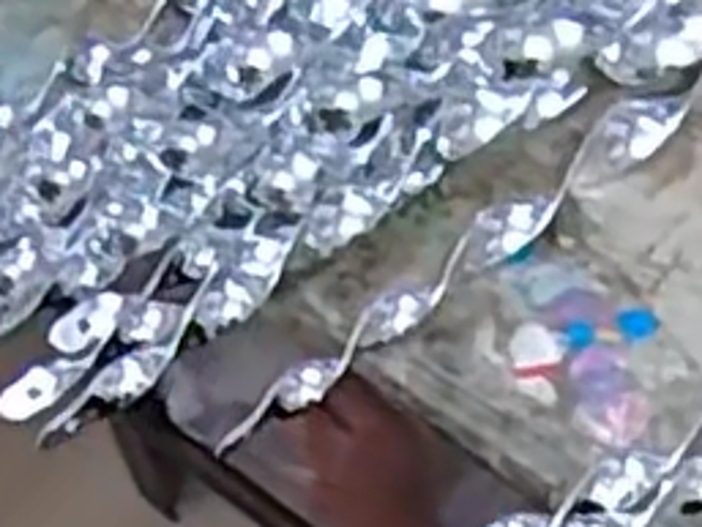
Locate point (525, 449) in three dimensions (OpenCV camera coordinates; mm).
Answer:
(46, 49, 442)

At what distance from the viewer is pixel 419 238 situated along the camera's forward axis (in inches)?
19.42

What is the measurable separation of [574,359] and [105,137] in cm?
14.7

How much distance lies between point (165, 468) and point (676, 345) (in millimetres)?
837

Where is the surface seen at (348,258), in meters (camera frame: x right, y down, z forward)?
(-0.001, -0.002, 0.488)

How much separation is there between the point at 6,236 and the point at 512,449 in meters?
0.156

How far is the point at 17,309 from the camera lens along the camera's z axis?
47.6cm

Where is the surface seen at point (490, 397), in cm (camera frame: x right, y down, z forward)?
(3.8, 3.6, 45.3)

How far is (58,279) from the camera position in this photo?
18.84 inches

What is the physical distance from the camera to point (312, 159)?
480 mm

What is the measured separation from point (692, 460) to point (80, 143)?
0.194 metres

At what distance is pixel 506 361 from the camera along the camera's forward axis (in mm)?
461

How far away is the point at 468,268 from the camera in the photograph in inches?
18.71

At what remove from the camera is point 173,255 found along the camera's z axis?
48.5cm

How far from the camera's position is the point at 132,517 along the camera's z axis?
126.5 cm

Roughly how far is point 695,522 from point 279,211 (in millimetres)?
150

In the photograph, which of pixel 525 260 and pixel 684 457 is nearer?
pixel 684 457

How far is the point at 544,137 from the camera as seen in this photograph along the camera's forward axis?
51.2 cm

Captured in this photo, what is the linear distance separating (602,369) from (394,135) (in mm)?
94
